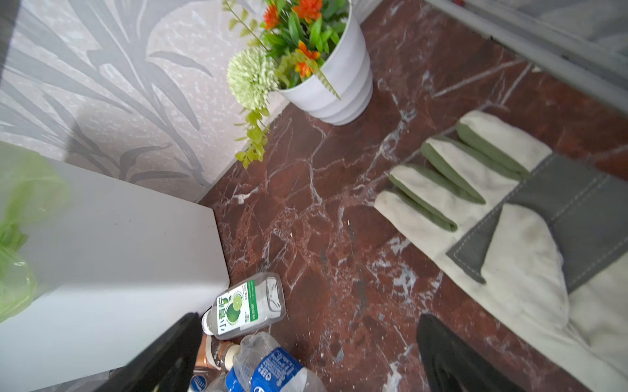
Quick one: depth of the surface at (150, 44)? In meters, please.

approximately 0.354m

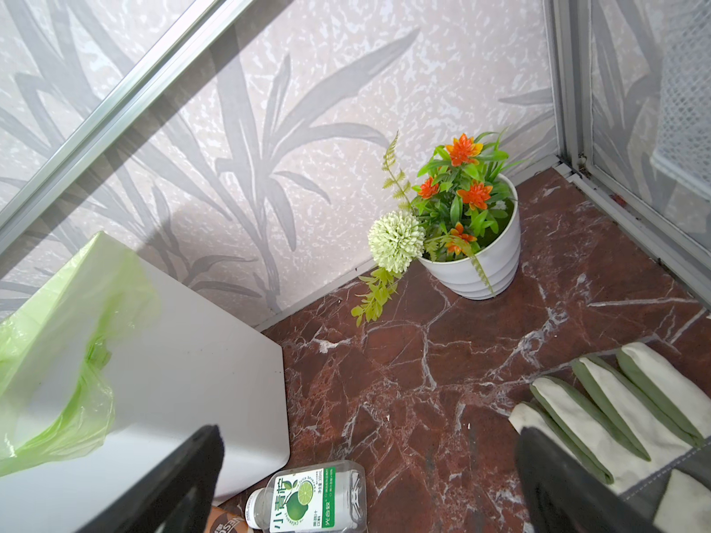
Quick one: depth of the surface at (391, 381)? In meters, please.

approximately 0.412m

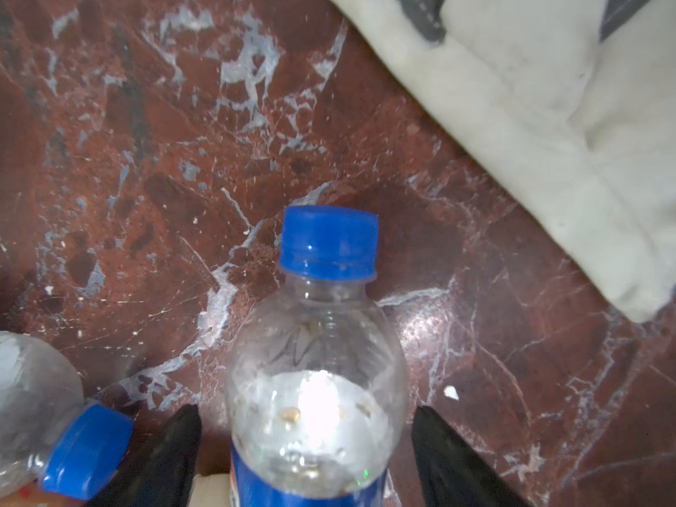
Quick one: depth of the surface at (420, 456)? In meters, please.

approximately 0.093m

